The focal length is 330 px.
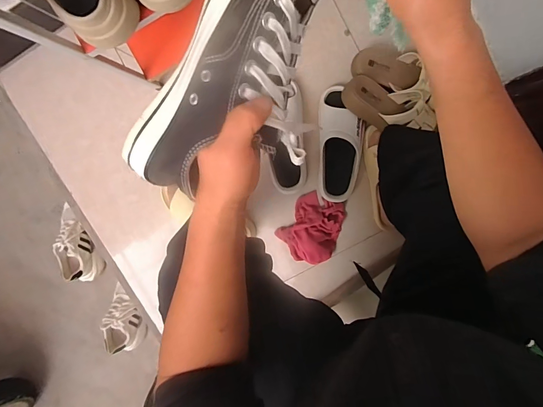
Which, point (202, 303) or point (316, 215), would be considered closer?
point (202, 303)

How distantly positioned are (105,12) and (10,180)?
83.1 cm

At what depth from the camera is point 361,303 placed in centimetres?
77.3

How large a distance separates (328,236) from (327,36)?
1.516ft

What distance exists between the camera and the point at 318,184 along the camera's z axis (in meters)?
0.799

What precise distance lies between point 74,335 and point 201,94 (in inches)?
46.62

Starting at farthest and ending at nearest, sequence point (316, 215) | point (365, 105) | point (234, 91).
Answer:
point (316, 215) → point (365, 105) → point (234, 91)

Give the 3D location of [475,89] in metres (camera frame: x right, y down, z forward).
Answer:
(0.154, -0.086, 0.235)

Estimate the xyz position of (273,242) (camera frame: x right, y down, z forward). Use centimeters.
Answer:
(1.0, 9.8, 83.4)

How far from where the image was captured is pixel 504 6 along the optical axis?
1.724 feet

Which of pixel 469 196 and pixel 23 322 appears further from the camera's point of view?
pixel 23 322

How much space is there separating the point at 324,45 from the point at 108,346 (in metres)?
1.016

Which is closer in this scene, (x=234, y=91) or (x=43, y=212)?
(x=234, y=91)

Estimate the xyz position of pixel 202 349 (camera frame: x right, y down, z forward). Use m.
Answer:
(-0.063, 0.137, 0.317)

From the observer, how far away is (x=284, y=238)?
82.3cm

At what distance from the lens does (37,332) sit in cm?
112.6

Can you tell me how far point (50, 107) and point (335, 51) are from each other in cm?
70.9

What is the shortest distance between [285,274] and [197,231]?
57.8 centimetres

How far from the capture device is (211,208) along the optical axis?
277mm

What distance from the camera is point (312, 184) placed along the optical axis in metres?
0.807

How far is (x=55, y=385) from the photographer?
118.3 cm

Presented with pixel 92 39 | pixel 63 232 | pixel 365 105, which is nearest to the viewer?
pixel 92 39

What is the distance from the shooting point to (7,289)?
1.118m
